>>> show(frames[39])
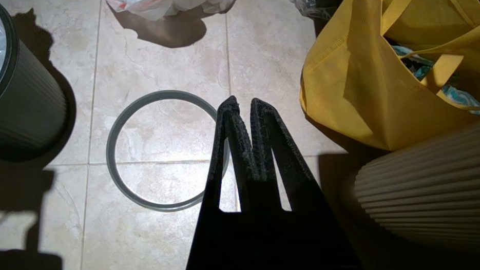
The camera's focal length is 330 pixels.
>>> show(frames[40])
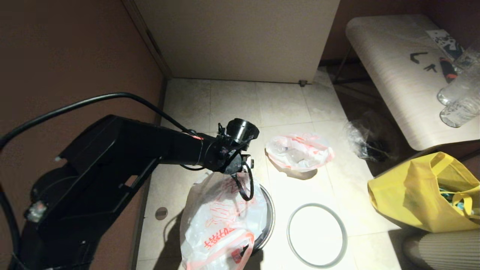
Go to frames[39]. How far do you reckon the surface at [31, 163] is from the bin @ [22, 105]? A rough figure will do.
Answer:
25cm
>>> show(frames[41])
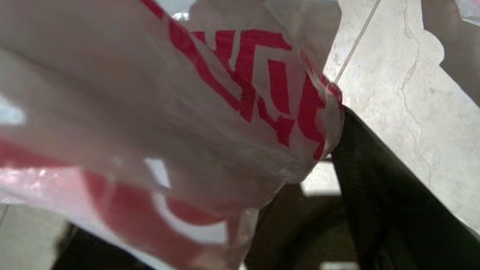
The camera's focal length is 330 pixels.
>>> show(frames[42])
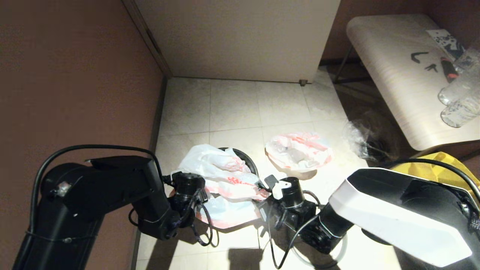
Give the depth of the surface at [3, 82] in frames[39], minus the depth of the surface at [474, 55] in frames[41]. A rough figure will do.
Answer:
10cm
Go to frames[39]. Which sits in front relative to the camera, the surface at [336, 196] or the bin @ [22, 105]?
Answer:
the bin @ [22, 105]
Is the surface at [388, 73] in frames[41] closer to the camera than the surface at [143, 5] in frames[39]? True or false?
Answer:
true
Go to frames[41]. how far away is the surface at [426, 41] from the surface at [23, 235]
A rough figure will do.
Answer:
56cm
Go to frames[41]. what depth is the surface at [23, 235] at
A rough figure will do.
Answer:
44cm
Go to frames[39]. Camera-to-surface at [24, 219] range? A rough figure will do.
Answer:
70cm
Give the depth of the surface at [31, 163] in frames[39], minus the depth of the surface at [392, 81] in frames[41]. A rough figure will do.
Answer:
36cm
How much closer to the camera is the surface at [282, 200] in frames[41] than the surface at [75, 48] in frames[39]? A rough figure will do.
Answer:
46cm
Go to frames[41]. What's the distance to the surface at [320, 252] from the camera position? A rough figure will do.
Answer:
40cm
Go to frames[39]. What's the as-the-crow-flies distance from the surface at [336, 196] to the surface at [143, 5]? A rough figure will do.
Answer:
63cm
